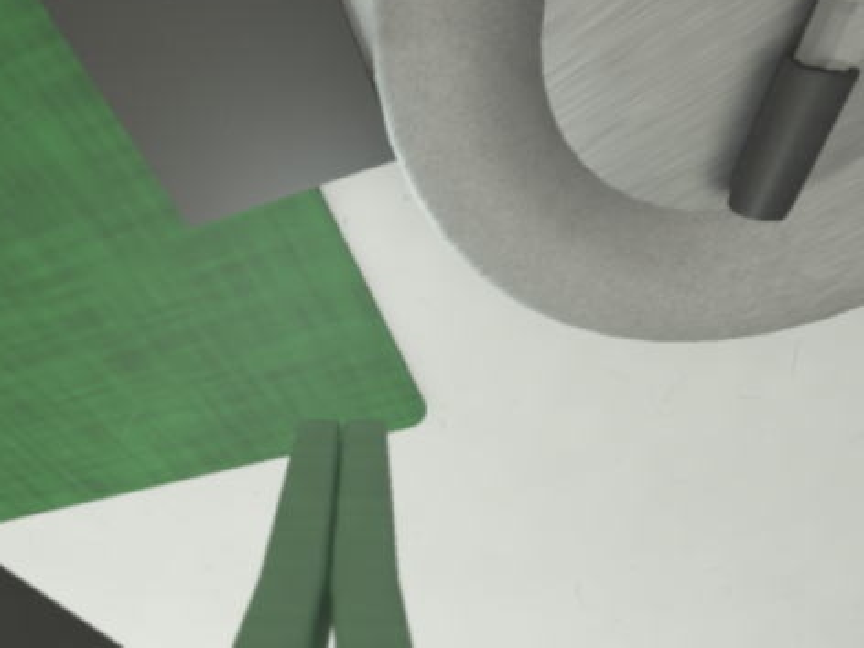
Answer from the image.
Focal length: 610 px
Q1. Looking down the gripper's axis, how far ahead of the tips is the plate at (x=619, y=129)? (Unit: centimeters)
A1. Close to 8.9 centimetres.

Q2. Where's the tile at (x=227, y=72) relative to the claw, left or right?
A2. Left, no doubt.

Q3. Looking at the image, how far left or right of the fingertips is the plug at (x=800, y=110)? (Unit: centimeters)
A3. Just about 11.1 centimetres right.

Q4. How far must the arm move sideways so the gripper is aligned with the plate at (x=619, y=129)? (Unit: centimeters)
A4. Just about 7.3 centimetres right.

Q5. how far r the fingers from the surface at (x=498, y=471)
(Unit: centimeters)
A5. I'd put it at 17.5 centimetres.

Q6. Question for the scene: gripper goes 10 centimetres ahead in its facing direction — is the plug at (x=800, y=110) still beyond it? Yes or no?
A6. no

